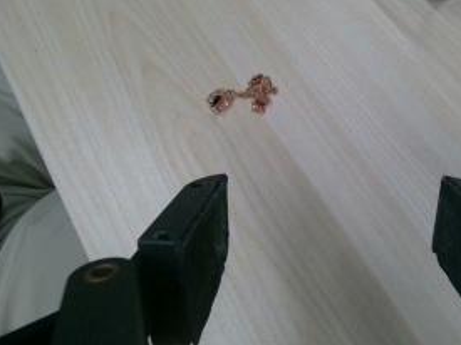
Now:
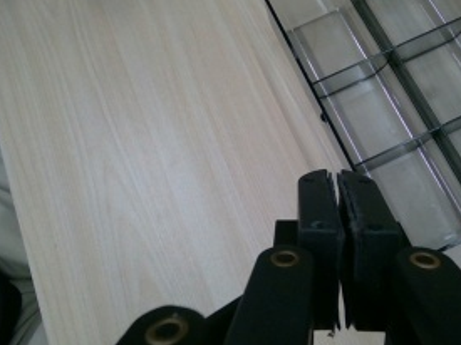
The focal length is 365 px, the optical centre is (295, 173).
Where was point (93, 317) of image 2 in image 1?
[88, 111]
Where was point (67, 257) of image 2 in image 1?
[50, 58]
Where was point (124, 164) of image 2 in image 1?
out of view
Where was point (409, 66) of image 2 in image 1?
out of view
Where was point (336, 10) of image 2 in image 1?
out of view
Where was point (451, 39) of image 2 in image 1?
out of view
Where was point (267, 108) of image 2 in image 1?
out of view
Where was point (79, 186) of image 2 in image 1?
out of view
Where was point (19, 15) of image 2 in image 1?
out of view
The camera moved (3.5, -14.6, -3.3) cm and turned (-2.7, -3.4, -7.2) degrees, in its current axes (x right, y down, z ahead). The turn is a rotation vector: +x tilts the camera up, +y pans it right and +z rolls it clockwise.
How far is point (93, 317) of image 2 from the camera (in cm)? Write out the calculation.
Same point in image 1: (88, 111)
Lens distortion: small
With the camera's turn undone = (88, 111) rotated by (2.7, 3.4, 7.2) degrees = (124, 72)
Shift in y = 72 - 317 = -245 px
Pixels from centre = 72 - 173 = -101 px
Depth = (focal length * move down - pixels from centre * move ahead) / shift = (365 * (-14.6) - (-101) * (-3.3)) / (-245) = (-5329 - 333.3) / (-245) = -5662.3 / (-245) = 23.1 cm
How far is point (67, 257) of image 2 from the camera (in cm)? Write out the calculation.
Same point in image 1: (50, 58)
Lens distortion: small
With the camera's turn undone = (50, 58) rotated by (2.7, 3.4, 7.2) degrees = (93, 15)
Shift in y = 15 - 257 = -242 px
Pixels from centre = 15 - 173 = -158 px
Depth = (focal length * move down - pixels from centre * move ahead) / shift = (365 * (-14.6) - (-158) * (-3.3)) / (-242) = (-5329 - 521.4) / (-242) = -5850.4 / (-242) = 24.2 cm
